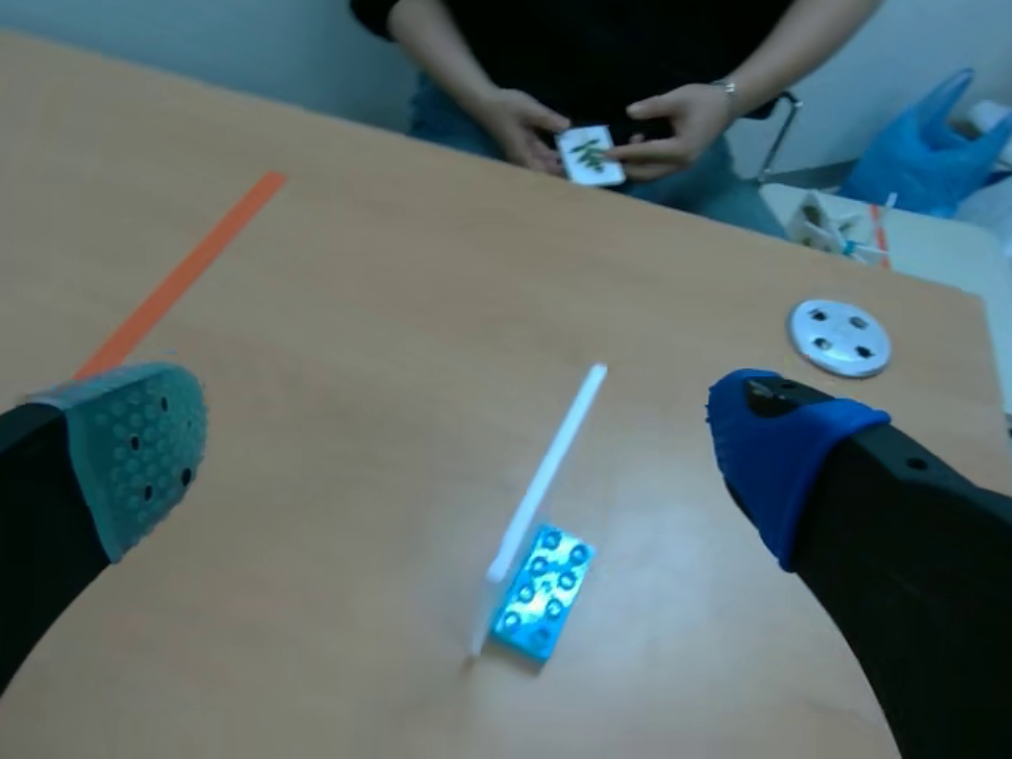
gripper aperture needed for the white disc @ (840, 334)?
About 8 cm.
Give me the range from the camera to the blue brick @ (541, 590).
About 32 cm.
